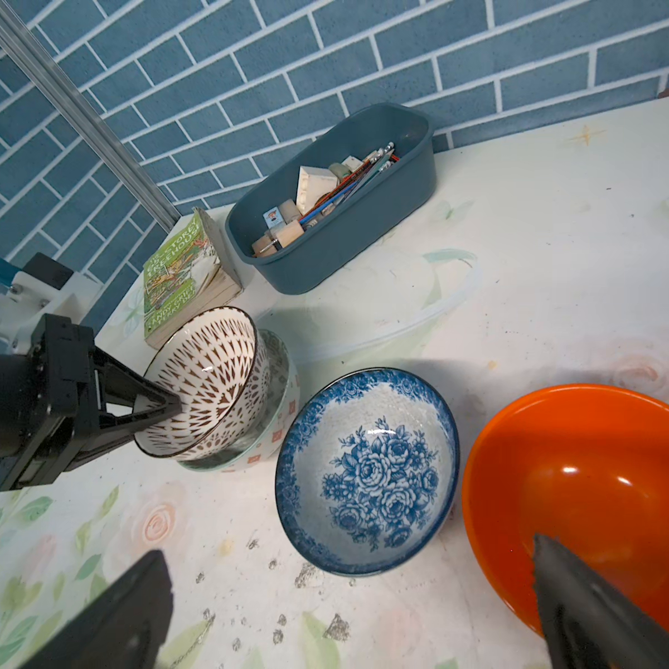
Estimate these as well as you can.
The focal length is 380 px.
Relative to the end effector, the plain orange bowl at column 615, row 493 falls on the right.
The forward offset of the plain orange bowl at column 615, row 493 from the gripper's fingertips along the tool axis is 8 cm.
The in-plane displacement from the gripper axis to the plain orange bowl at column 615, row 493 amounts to 14 cm right and 6 cm down.
